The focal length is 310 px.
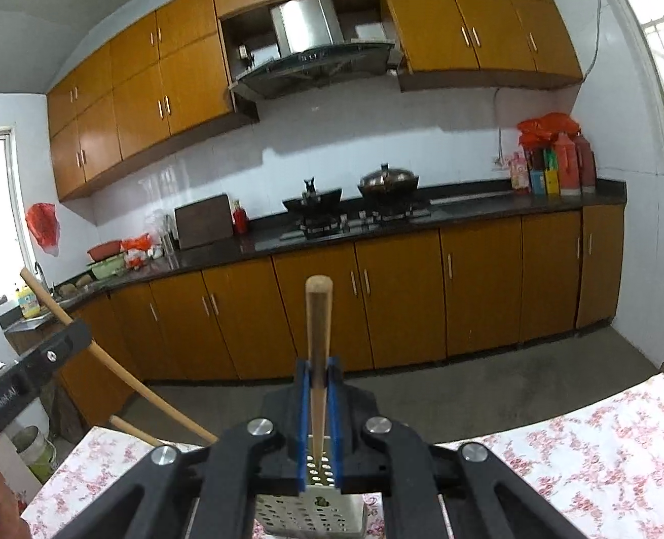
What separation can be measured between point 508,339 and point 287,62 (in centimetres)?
173.0

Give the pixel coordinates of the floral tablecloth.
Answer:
(588, 466)

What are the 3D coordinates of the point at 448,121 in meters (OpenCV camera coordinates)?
(0.697, -0.884, 1.615)

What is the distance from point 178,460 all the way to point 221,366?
1.712m

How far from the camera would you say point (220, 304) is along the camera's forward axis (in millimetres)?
1469

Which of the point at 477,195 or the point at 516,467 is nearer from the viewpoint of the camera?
the point at 516,467

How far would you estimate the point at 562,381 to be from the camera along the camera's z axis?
109.0cm

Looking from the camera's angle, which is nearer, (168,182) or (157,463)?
(157,463)

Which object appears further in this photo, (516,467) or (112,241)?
(112,241)

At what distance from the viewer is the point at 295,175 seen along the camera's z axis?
5.913 feet

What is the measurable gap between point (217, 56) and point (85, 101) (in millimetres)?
1069

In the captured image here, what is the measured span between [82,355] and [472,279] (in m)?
2.062

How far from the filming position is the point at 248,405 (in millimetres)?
1461

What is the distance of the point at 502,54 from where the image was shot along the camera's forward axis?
1.142 metres

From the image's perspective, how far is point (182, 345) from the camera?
1583 millimetres

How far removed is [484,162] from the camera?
1.652 metres

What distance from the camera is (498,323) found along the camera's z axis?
1.365 m

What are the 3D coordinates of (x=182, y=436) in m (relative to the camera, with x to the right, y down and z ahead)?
(-0.737, 0.819, 1.246)
